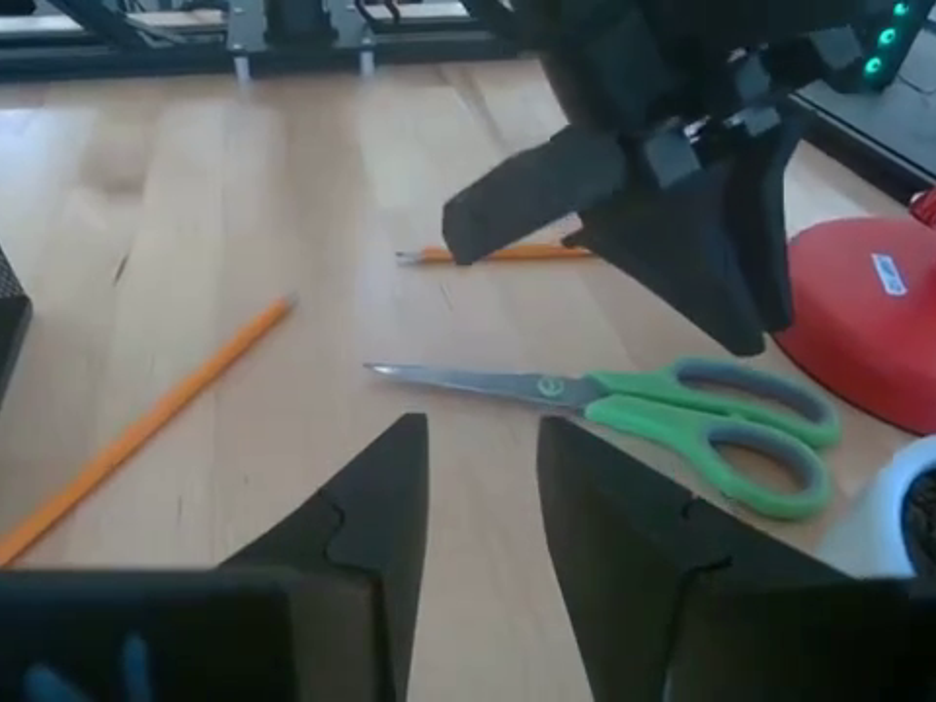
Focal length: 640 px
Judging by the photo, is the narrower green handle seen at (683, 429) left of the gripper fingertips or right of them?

Right

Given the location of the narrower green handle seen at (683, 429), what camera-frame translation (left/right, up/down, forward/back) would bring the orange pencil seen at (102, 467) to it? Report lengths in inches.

Right 8.7 inches; up 0.4 inches; forward 0.8 inches

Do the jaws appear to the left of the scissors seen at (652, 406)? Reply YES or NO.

YES

